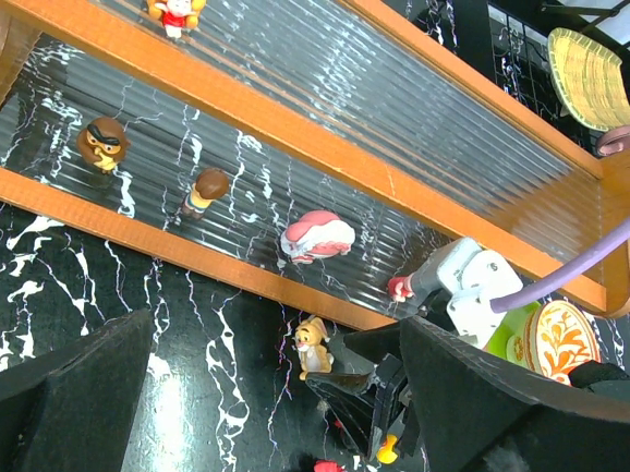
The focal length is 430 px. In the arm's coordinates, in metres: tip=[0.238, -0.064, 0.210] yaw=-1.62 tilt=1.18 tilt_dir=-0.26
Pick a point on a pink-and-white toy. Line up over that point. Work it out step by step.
Pink-and-white toy: pixel (317, 236)
Going straight down, the gripper lands at: (158, 351)
Error right in the picture ≈ 0.097 m
Error up in the picture ≈ 0.086 m
Picture right, in the arm's axes = (cos(yaw), sin(yaw)) = (cos(-1.62), sin(-1.62)) = (-0.049, -0.999)
Picture up, in the arm's axes = (-sin(yaw), cos(yaw)) = (0.999, -0.049)
Move = error right · picture right + error up · picture up = 0.097 · (-0.049, -0.999) + 0.086 · (0.999, -0.049) = (0.081, -0.101) m
Target = tip + move = (0.238, -0.064) + (0.081, -0.101) = (0.319, -0.165) m
Length of the move = √(0.081² + (-0.101)²) = 0.129 m
Lined up before moving (within 0.02 m)? 0.129 ≥ 0.02, so no
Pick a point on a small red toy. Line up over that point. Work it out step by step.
Small red toy: pixel (400, 289)
Going straight down, the gripper lands at: (158, 351)
Error right in the picture ≈ 0.211 m
Error up in the picture ≈ 0.062 m
Picture right, in the arm's axes = (cos(yaw), sin(yaw)) = (cos(-1.62), sin(-1.62)) = (-0.049, -0.999)
Picture up, in the arm's axes = (-sin(yaw), cos(yaw)) = (0.999, -0.049)
Move = error right · picture right + error up · picture up = 0.211 · (-0.049, -0.999) + 0.062 · (0.999, -0.049) = (0.052, -0.214) m
Target = tip + move = (0.238, -0.064) + (0.052, -0.214) = (0.290, -0.278) m
Length of the move = √(0.052² + (-0.214)²) = 0.220 m
Lined up before moving (within 0.02 m)? 0.220 ≥ 0.02, so no
